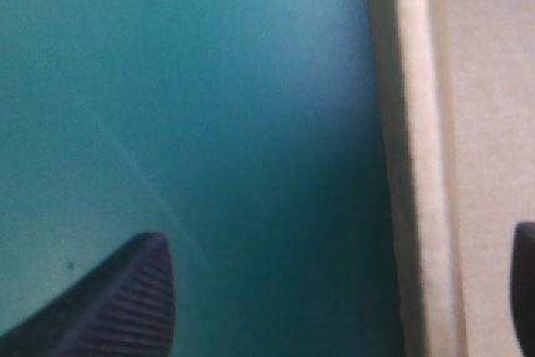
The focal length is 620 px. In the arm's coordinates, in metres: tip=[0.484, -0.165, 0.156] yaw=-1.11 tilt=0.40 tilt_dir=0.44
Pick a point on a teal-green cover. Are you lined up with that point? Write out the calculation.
Teal-green cover: at (157, 67)
Spot straight below the gripper: (339, 219)
Error right in the image ≈ -0.055 m
Error up in the image ≈ 0.049 m
Image right, in the arm's axes = (cos(yaw), sin(yaw)) = (cos(-1.11), sin(-1.11)) = (0.445, -0.896)
Image up, in the arm's axes = (-sin(yaw), cos(yaw)) = (0.896, 0.445)
Move = error right * image right + error up * image up = -0.055 * (0.445, -0.896) + 0.049 * (0.896, 0.445) = (0.019, 0.071) m
Target = tip + move = (0.484, -0.165) + (0.019, 0.071) = (0.503, -0.094) m
Distance to move = sqrt(0.019^2 + 0.071^2) = 0.073 m
Lined up (within 0.02 m)? 0.073 >= 0.02, so no
